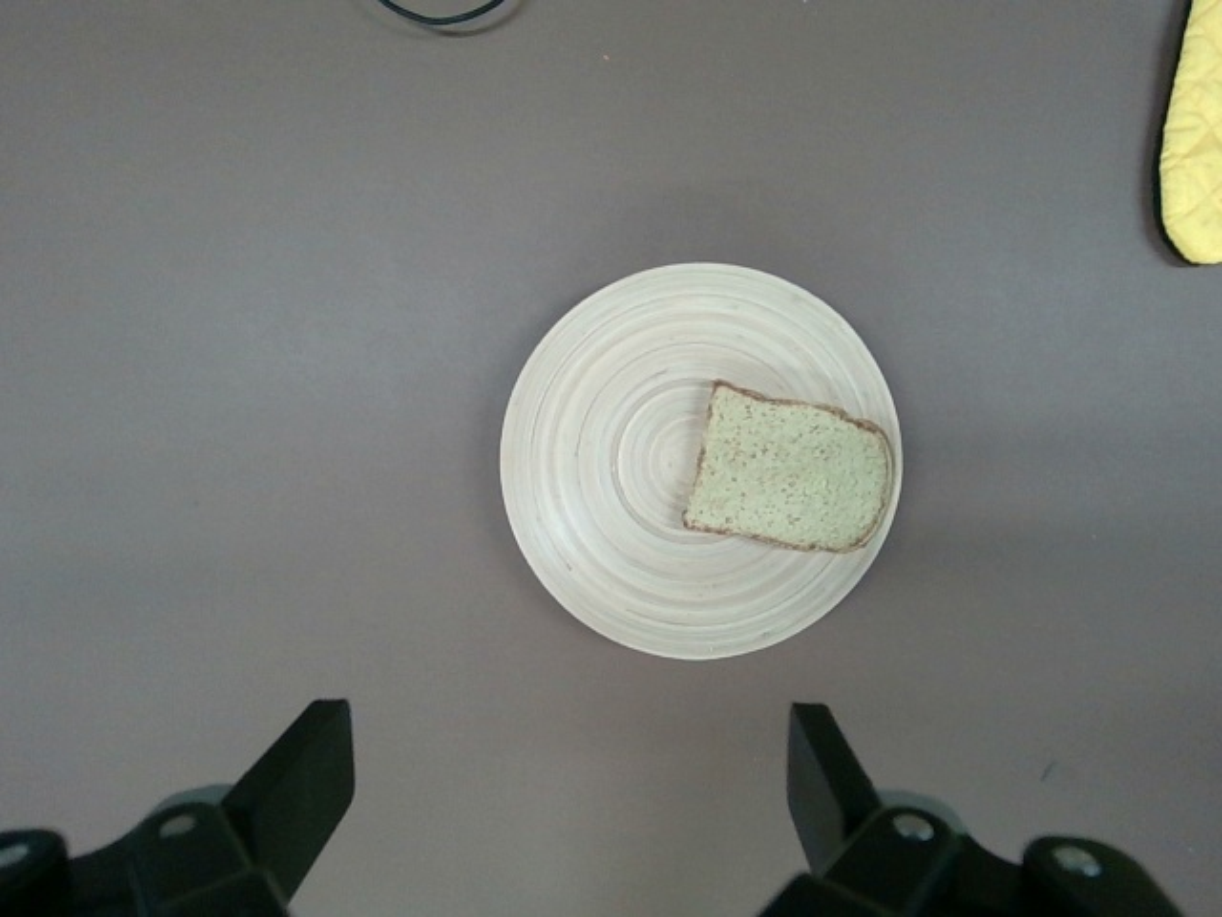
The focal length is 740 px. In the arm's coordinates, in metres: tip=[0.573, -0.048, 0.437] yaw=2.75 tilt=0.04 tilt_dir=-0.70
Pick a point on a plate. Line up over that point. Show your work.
Plate: pixel (604, 419)
Spot straight below the gripper: (625, 504)
Offset right in the image ~ -0.015 m
Offset up in the image ~ 0.067 m
Image right, in the arm's axes = (cos(yaw), sin(yaw)) = (cos(2.75), sin(2.75)) = (-0.924, 0.382)
Image up, in the arm's axes = (-sin(yaw), cos(yaw)) = (-0.382, -0.924)
Move = offset right * image right + offset up * image up = -0.015 * (-0.924, 0.382) + 0.067 * (-0.382, -0.924) = (-0.012, -0.068) m
New position = tip + move = (0.573, -0.048) + (-0.012, -0.068) = (0.561, -0.116) m
Distance to move = sqrt((-0.012)**2 + (-0.068)**2) = 0.069 m
Lined up before moving (within 0.02 m)? 0.069 >= 0.02, so no
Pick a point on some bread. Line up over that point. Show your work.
Bread: pixel (791, 472)
Spot straight below the gripper: (625, 504)
Offset right in the image ~ 0.125 m
Offset up in the image ~ 0.026 m
Image right, in the arm's axes = (cos(yaw), sin(yaw)) = (cos(2.75), sin(2.75)) = (-0.924, 0.382)
Image up, in the arm's axes = (-sin(yaw), cos(yaw)) = (-0.382, -0.924)
Move = offset right * image right + offset up * image up = 0.125 * (-0.924, 0.382) + 0.026 * (-0.382, -0.924) = (-0.125, 0.024) m
New position = tip + move = (0.573, -0.048) + (-0.125, 0.024) = (0.448, -0.024) m
Distance to move = sqrt((-0.125)**2 + 0.024**2) = 0.127 m
Lined up before moving (within 0.02 m)? 0.127 >= 0.02, so no
